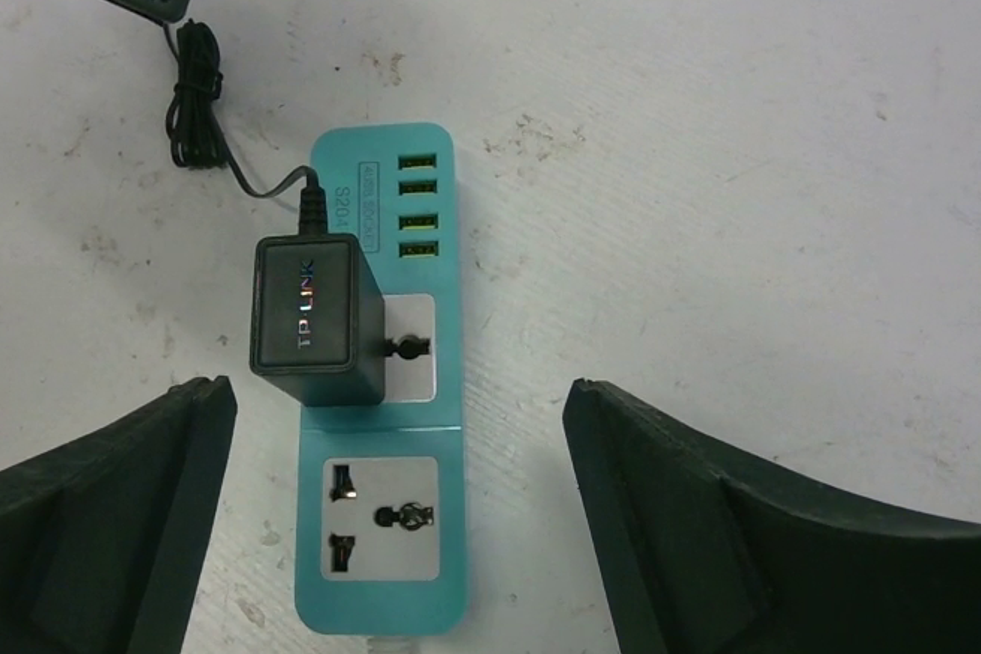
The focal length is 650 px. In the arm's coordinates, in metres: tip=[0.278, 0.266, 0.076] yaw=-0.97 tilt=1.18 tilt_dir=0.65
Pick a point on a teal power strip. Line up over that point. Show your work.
Teal power strip: at (386, 590)
Going straight down, the gripper lands at: (415, 419)
Error right in the picture ≈ -0.009 m
Error up in the picture ≈ -0.047 m
Picture right, in the arm's axes = (cos(yaw), sin(yaw)) = (cos(-0.97), sin(-0.97)) = (0.565, -0.825)
Picture up, in the arm's axes = (-sin(yaw), cos(yaw)) = (0.825, 0.565)
Move = error right × picture right + error up × picture up = -0.009 × (0.565, -0.825) + (-0.047) × (0.825, 0.565) = (-0.044, -0.019) m
Target = tip + move = (0.278, 0.266) + (-0.044, -0.019) = (0.234, 0.247) m
Distance to move = √((-0.044)² + (-0.019)²) = 0.048 m
Lined up before moving (within 0.02 m)? 0.048 ≥ 0.02, so no
